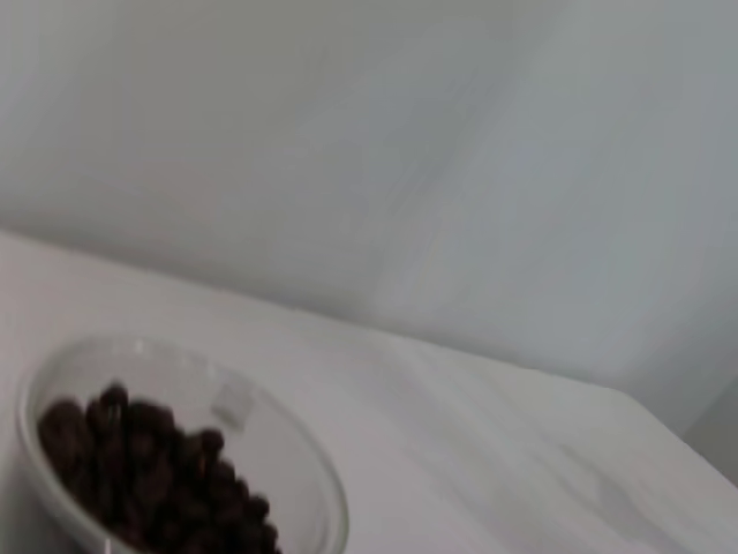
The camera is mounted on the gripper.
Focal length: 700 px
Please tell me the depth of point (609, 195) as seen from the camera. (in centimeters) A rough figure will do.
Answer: 63 cm.
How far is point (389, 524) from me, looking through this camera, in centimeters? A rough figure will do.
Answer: 34 cm.
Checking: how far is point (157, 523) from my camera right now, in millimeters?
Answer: 178 mm.
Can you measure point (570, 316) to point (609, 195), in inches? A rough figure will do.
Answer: 6 in.
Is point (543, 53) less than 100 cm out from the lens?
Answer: Yes.
